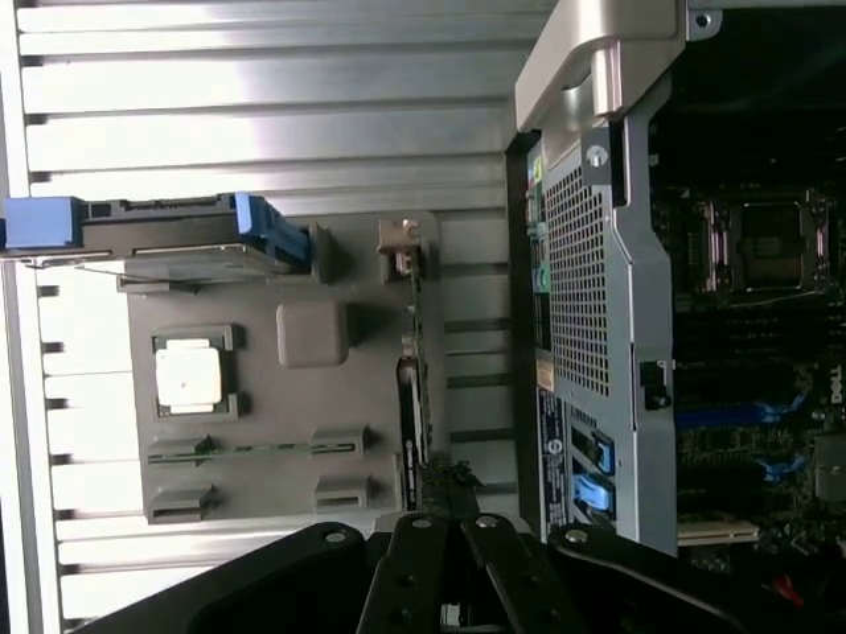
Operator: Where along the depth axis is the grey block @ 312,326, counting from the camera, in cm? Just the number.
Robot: 22.5
